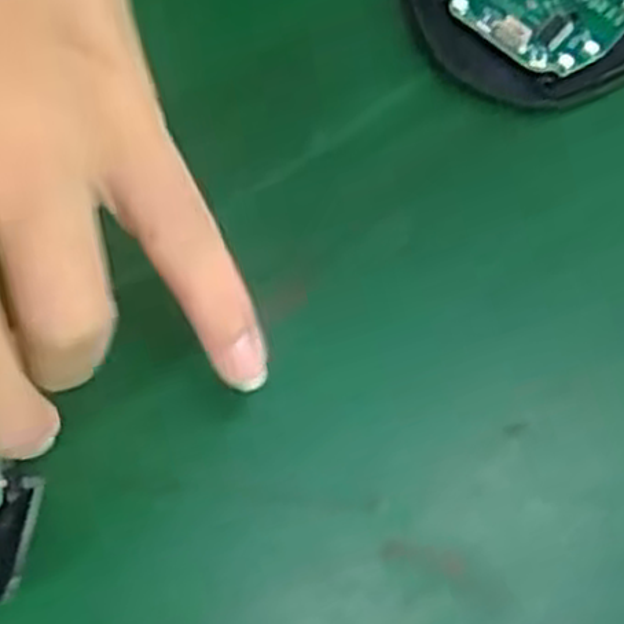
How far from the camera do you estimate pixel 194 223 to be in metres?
0.215

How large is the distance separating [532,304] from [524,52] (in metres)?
0.571

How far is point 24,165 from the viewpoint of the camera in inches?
7.57

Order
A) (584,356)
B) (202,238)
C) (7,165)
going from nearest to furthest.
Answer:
(7,165), (202,238), (584,356)

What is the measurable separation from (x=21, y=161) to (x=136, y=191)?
0.99 inches

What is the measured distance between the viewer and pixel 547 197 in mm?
830

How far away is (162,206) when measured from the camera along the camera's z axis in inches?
8.31

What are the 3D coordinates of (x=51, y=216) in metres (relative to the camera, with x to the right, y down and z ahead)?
(-0.047, -0.017, 0.194)

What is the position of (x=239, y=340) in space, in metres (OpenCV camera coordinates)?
(-0.015, 0.006, 0.221)

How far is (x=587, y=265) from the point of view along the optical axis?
2.627 ft

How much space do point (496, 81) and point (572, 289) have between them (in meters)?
0.552

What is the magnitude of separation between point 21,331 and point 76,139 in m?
0.037

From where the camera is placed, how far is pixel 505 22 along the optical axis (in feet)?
0.926

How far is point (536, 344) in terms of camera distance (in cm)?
82.5

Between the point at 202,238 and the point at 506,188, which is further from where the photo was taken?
the point at 506,188

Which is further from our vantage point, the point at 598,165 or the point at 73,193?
the point at 598,165

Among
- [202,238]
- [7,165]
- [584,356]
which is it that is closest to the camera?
[7,165]

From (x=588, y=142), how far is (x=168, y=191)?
645mm

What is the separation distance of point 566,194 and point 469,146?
0.337 feet

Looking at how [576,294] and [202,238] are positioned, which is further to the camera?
[576,294]

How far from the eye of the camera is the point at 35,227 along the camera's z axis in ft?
0.632

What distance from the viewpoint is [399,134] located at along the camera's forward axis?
0.913 metres

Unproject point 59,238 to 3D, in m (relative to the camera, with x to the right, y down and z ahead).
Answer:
(-0.045, -0.013, 0.194)
